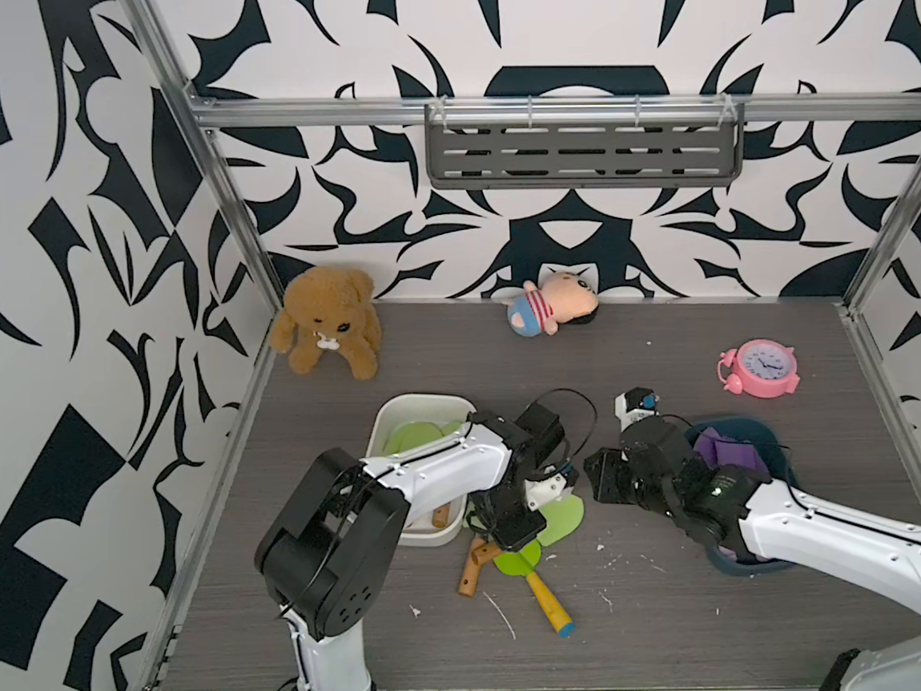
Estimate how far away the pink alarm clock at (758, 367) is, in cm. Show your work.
Actual span: about 11.3 cm
Edges: (758, 336), (758, 398)
Span in the image = 398 - 336 = 62 px
Focal length: about 610 px
Distance = focal length * actual span / span in the image = 610 * 11.3 / 62 = 111.2 cm
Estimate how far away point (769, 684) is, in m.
0.792
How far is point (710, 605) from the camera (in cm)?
85.8
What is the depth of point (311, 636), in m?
0.480
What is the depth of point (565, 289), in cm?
113.9
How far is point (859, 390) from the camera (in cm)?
111.3
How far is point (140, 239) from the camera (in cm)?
85.6
